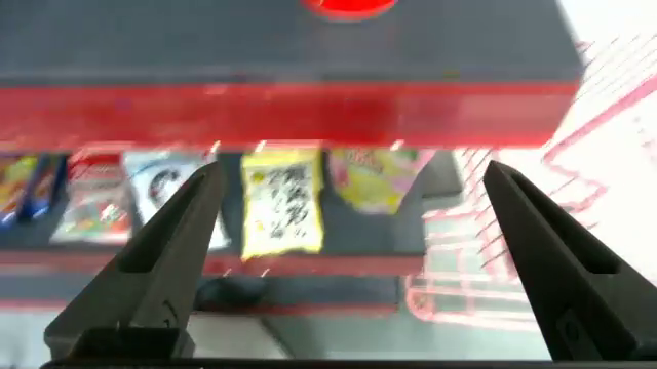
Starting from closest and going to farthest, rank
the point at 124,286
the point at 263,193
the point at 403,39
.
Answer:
the point at 124,286, the point at 403,39, the point at 263,193

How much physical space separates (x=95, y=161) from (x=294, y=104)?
1.692 feet

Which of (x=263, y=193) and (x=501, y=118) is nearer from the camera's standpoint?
(x=501, y=118)

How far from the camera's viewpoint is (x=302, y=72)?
0.179m

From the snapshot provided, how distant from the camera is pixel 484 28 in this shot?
0.604 ft

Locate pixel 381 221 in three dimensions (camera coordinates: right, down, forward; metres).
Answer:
(0.086, 0.061, 0.526)

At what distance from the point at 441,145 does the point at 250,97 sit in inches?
4.60

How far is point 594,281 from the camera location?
0.236 ft

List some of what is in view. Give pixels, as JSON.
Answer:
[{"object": "red wire cart", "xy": [606, 133]}]

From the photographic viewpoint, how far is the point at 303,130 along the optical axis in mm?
202

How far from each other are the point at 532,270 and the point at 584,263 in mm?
14

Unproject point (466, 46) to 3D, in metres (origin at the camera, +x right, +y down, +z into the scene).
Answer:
(0.075, -0.074, 0.179)

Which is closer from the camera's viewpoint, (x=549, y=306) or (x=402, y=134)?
(x=549, y=306)

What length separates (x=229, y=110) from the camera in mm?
194

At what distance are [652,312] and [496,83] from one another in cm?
13.7

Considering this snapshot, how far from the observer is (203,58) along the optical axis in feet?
0.621

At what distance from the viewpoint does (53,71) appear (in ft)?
0.645

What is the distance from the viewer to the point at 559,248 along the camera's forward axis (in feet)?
0.265
